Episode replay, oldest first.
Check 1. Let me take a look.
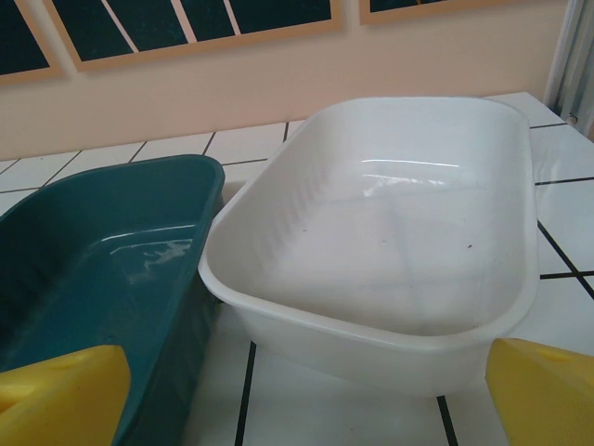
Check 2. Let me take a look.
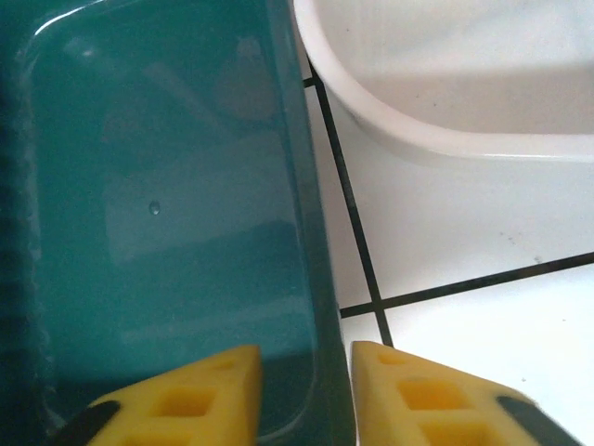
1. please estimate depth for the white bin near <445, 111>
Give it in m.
The white bin near <445, 111> sits about 0.148 meters away.
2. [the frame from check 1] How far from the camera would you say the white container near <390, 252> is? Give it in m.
About 0.264 meters from the camera.
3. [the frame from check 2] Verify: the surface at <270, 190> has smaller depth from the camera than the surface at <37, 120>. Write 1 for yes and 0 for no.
1
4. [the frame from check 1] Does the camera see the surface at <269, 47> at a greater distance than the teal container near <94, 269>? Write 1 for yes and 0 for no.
1
